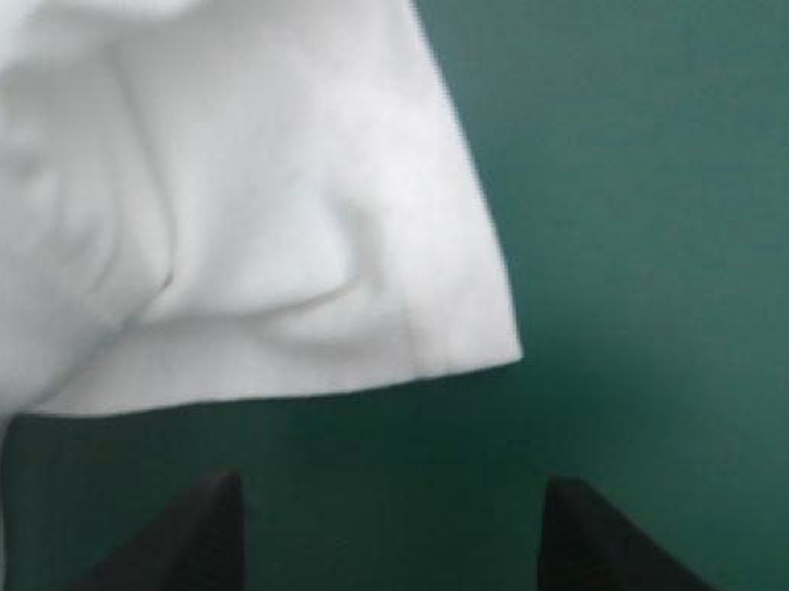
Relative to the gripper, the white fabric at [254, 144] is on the left.
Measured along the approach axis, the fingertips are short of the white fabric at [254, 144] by 5 cm.
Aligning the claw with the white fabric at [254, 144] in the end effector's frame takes 3 cm left and 6 cm up.
